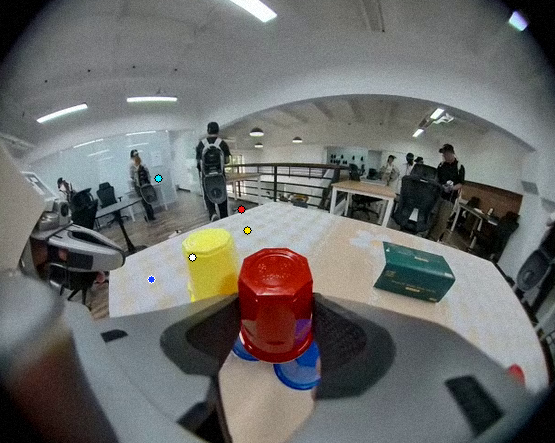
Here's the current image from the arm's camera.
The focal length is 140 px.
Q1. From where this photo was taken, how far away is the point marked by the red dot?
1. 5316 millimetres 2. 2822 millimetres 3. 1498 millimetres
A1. 2

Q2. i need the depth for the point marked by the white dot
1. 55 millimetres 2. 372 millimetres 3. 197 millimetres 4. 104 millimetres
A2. 4

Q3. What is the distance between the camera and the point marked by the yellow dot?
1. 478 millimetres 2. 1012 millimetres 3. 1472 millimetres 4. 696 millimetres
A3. 1

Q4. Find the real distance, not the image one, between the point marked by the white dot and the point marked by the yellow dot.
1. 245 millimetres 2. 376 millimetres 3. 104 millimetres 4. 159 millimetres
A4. 2

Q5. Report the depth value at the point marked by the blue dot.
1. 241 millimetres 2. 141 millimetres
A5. 1

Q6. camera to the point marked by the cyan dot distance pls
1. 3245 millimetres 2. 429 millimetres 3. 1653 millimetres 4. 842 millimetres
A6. 1

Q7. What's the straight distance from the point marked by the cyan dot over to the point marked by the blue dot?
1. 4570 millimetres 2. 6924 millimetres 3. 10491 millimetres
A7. 1

